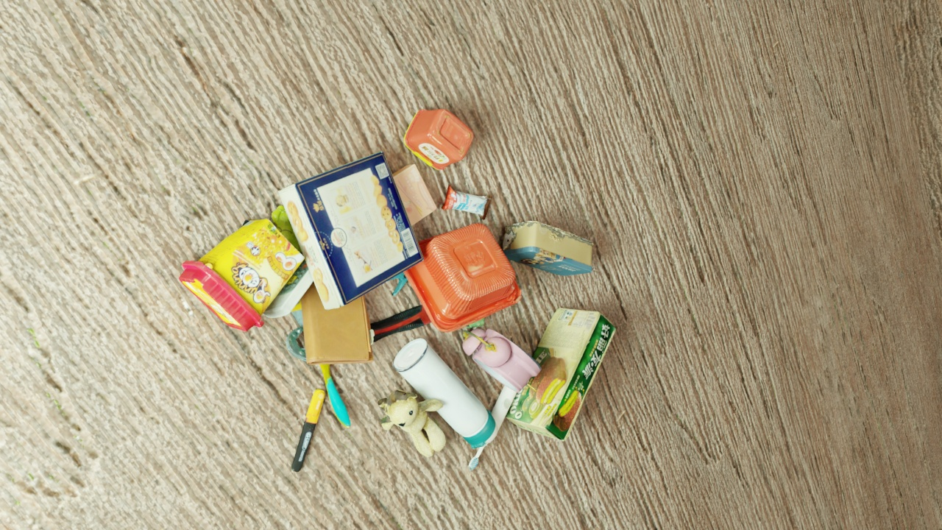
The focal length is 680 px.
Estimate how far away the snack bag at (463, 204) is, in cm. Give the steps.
Endpoints: (445, 197), (489, 209)
True span ≈ 7.8 cm
Apparent span = √((489 − 445)² + (209 − 197)²) = 46 px
Depth = focal length × true span ÷ apparent span = 680 × 7.8 ÷ 46 = 115.3 cm
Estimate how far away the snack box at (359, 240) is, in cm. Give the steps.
Endpoints: (330, 170), (376, 287)
True span ≈ 18.3 cm
Apparent span = √((376 − 330)² + (287 − 170)²) = 126 px
Depth = focal length × true span ÷ apparent span = 680 × 18.3 ÷ 126 = 98.8 cm
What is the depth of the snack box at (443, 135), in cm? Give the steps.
Endpoints: (413, 118), (465, 156)
True span ≈ 10.5 cm
Apparent span = √((465 − 413)² + (156 − 118)²) = 64 px
Depth = focal length × true span ÷ apparent span = 680 × 10.5 ÷ 64 = 111.6 cm
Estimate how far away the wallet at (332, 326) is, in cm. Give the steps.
Endpoints: (314, 282), (314, 364)
True span ≈ 12.1 cm
Apparent span = 364 − 282 = 82 px
Depth = focal length × true span ÷ apparent span = 680 × 12.1 ÷ 82 = 100.3 cm
